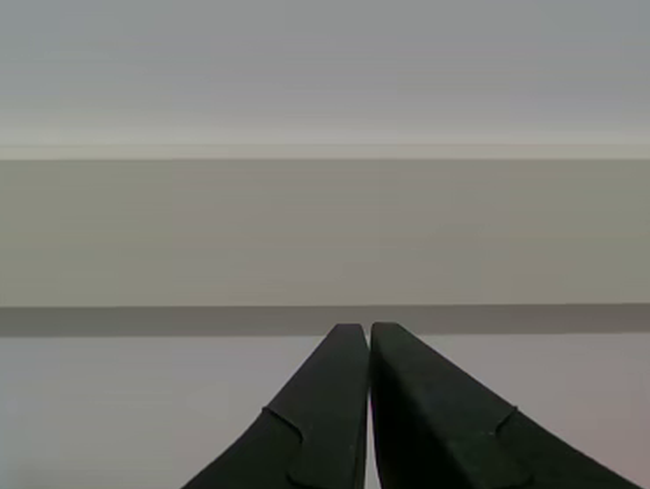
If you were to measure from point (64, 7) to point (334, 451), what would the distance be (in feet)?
1.467

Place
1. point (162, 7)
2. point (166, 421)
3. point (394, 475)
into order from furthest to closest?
point (166, 421) → point (162, 7) → point (394, 475)

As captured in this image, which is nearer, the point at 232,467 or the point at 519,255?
the point at 232,467

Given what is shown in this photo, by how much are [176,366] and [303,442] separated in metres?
0.479

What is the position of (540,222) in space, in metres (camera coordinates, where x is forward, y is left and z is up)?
(0.486, -0.150, 0.015)

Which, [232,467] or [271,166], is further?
[271,166]

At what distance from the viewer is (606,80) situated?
1.554 feet

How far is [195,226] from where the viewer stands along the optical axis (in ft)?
1.558

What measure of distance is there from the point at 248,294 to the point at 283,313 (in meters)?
0.035

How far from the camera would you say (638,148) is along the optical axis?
48.0cm

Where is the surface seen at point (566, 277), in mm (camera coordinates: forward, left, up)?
(501, -174, -23)

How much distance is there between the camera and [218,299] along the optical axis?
0.495 meters

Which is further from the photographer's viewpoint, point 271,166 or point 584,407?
point 584,407

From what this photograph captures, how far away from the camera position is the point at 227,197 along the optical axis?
46.9cm

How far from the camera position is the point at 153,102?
1.518 feet

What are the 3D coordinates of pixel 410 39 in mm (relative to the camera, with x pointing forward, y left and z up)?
(458, -57, 137)

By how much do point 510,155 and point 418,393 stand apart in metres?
0.417

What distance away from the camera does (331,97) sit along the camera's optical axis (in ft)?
1.534

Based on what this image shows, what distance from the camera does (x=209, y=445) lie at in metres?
0.551

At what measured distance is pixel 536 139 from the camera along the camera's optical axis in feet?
1.591

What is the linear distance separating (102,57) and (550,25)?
0.984ft

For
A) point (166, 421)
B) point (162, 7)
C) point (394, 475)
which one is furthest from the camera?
point (166, 421)

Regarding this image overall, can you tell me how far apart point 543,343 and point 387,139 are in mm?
201
